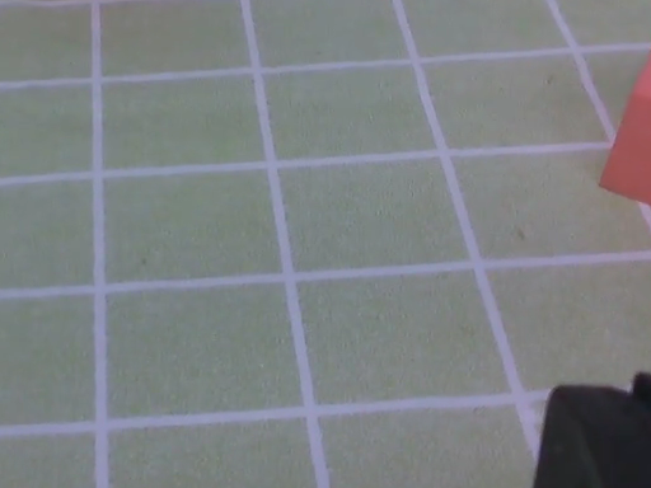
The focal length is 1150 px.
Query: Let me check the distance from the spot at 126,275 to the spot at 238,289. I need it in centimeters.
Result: 2.8 cm
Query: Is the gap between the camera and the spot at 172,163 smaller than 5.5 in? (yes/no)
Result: no
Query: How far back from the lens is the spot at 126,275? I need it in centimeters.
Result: 28.5 cm
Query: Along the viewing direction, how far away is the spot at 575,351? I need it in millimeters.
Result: 281 mm
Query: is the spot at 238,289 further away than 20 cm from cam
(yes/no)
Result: yes
